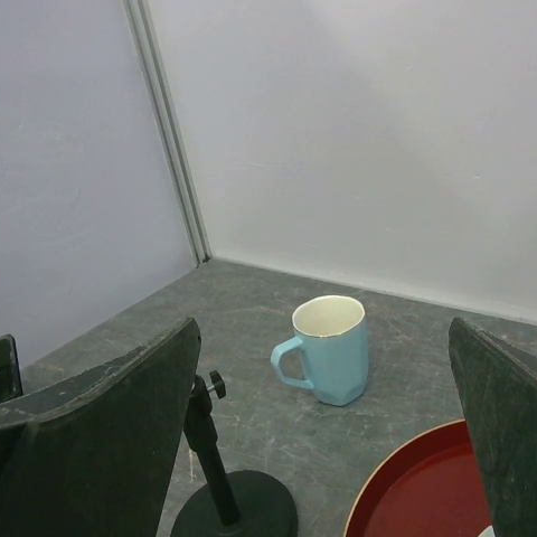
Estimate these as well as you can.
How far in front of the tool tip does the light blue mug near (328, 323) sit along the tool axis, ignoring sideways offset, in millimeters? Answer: 210mm
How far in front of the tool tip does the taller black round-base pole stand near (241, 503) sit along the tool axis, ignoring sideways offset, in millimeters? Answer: 14mm
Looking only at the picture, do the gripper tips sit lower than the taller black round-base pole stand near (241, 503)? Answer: no
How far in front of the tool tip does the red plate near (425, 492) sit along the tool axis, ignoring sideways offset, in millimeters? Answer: 22mm
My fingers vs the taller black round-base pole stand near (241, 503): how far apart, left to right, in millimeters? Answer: left: 79mm
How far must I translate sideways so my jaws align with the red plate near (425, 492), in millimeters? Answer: right: 90mm
